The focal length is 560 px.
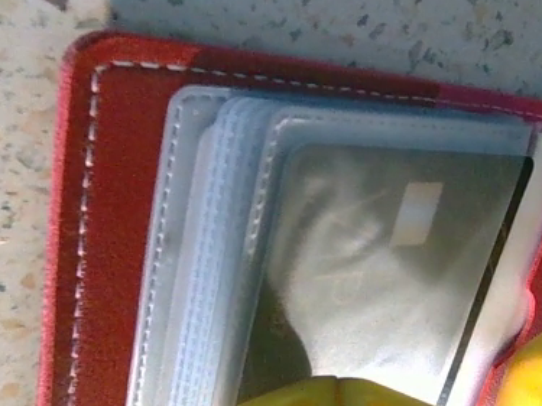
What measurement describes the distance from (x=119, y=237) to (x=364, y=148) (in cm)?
3.6

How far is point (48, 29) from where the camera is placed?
0.07 meters

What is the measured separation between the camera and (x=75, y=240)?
0.07 metres

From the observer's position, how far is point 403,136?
0.275 ft

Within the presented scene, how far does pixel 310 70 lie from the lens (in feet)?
0.26

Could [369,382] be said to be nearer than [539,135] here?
Yes

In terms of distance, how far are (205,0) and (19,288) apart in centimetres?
4.4

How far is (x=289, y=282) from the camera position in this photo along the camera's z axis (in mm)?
83

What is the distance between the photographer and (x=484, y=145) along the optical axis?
0.10 m

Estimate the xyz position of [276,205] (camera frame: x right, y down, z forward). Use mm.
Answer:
(1, 0, 76)

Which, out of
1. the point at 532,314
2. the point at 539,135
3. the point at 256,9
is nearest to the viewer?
the point at 256,9

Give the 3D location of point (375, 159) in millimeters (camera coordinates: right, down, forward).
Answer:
(16, -6, 83)

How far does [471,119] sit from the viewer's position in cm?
9.3

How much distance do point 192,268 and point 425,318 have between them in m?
0.05

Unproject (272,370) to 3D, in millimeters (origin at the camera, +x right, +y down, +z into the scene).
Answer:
(0, 26, 88)

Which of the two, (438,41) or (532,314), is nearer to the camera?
(438,41)

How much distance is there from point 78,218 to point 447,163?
57mm

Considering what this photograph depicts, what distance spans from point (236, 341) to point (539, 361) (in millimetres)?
67

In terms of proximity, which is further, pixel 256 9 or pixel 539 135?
pixel 539 135

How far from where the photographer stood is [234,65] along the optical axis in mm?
74

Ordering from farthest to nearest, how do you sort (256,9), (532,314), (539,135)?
(532,314)
(539,135)
(256,9)

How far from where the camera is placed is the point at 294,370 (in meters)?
0.09

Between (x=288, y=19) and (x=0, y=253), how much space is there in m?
0.05
